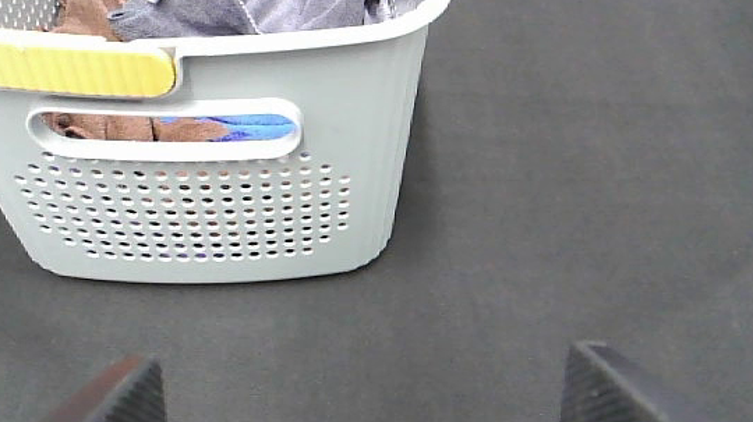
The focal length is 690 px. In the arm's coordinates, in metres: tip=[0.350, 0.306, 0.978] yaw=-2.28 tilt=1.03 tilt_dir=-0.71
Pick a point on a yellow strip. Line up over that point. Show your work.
Yellow strip: pixel (41, 61)
Spot straight below the gripper: below the picture
Offset right in the picture ~ -0.126 m
Offset up in the picture ~ 0.173 m
Picture right, in the arm's axes = (cos(yaw), sin(yaw)) = (cos(-2.28), sin(-2.28)) = (-0.651, -0.759)
Picture up, in the arm's axes = (-sin(yaw), cos(yaw)) = (0.759, -0.651)
Move = offset right * picture right + offset up * picture up = -0.126 * (-0.651, -0.759) + 0.173 * (0.759, -0.651) = (0.213, -0.017) m
Target = tip + move = (0.350, 0.306) + (0.213, -0.017) = (0.563, 0.289) m
Length of the move = sqrt(0.213**2 + (-0.017)**2) = 0.214 m
Lined up before the move (within 0.02 m)? 0.214 >= 0.02, so no
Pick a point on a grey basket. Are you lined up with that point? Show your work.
Grey basket: pixel (193, 205)
Spot straight below the gripper: below the picture
Offset right in the picture ~ -0.084 m
Offset up in the picture ~ 0.184 m
Picture right, in the arm's axes = (cos(yaw), sin(yaw)) = (cos(-2.28), sin(-2.28)) = (-0.651, -0.759)
Picture up, in the arm's axes = (-sin(yaw), cos(yaw)) = (0.759, -0.651)
Move = offset right * picture right + offset up * picture up = -0.084 * (-0.651, -0.759) + 0.184 * (0.759, -0.651) = (0.194, -0.056) m
Target = tip + move = (0.350, 0.306) + (0.194, -0.056) = (0.544, 0.250) m
Length of the move = sqrt(0.194**2 + (-0.056)**2) = 0.202 m
Lined up (within 0.02 m)? 0.202 >= 0.02, so no
